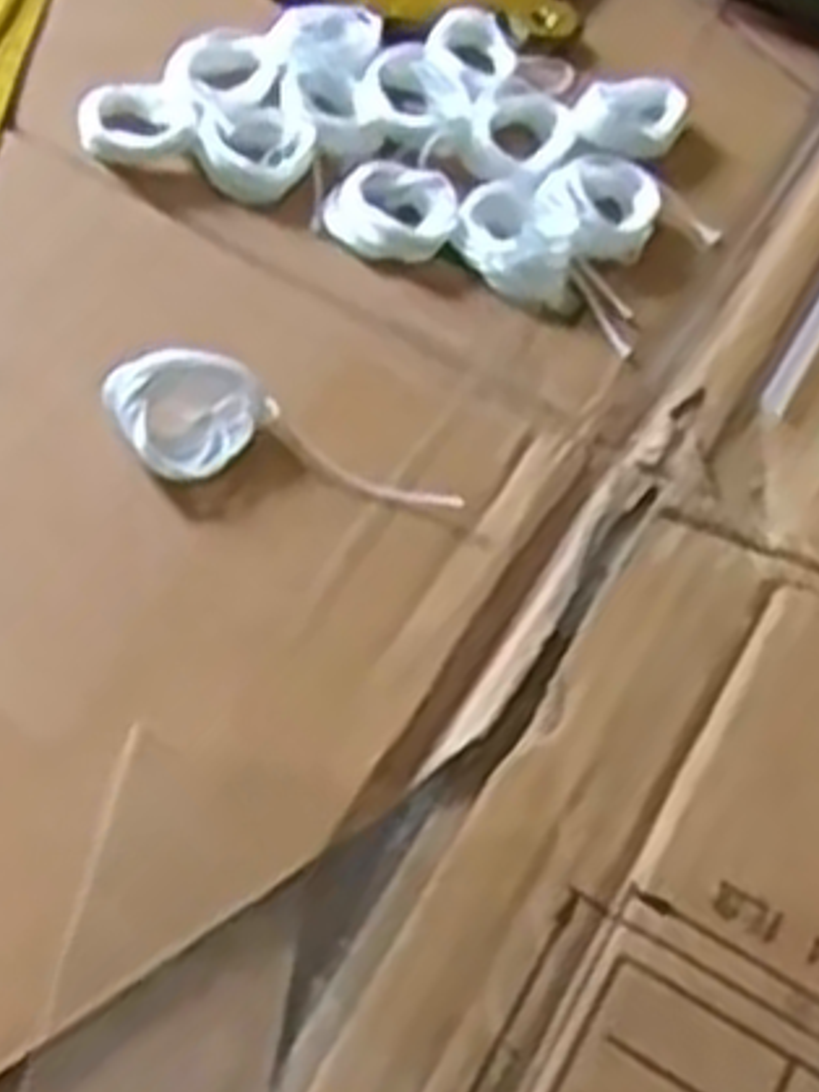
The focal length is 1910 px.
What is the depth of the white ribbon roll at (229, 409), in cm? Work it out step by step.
Endpoints: (139, 461), (462, 497)
Physical size ≈ 6.7 cm
Apparent size = √((462 - 139)² + (497 - 461)²) = 325 px
Distance = focal length × physical size / apparent size = 1910 × 6.7 / 325 = 39.4 cm
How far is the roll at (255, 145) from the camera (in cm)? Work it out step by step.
Endpoints: (194, 153), (317, 153)
Physical size ≈ 3.0 cm
Apparent size = 317 - 194 = 123 px
Distance = focal length × physical size / apparent size = 1910 × 3.0 / 123 = 46.6 cm
